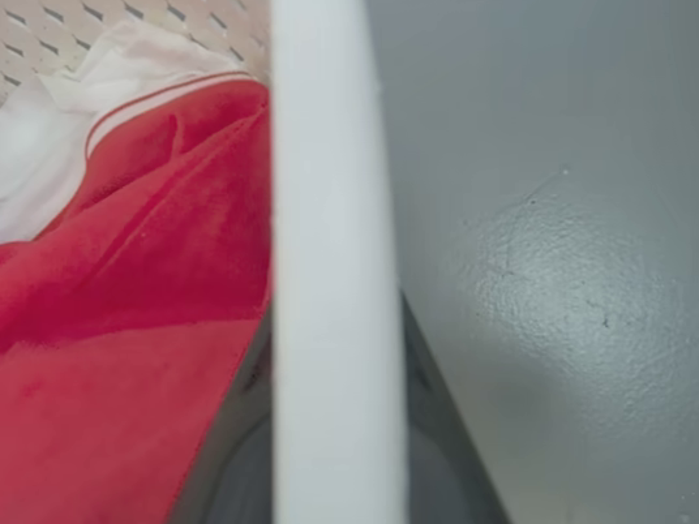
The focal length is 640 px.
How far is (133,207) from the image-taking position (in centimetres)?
17.8

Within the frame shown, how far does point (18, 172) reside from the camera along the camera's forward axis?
21.0 centimetres

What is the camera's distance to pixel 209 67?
7.52 inches

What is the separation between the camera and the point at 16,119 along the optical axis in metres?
0.205

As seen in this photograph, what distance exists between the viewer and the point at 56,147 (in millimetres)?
212

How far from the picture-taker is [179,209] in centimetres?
18.0

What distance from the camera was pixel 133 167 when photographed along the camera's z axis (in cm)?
19.0

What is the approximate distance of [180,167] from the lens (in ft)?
0.593
